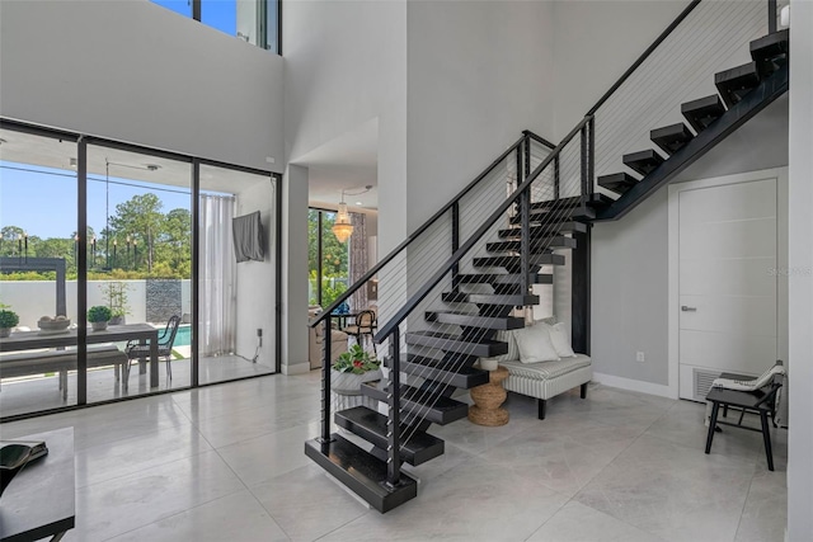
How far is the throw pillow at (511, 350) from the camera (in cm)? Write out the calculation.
Edge pixels: (504, 330), (509, 361)
True size ≈ 32.6 cm
Apparent size = √((509 - 504)² + (361 - 330)²) = 31 px
Focal length ≈ 400 px
Distance = focal length × true size / apparent size = 400 × 32.6 / 31 = 420.6 cm
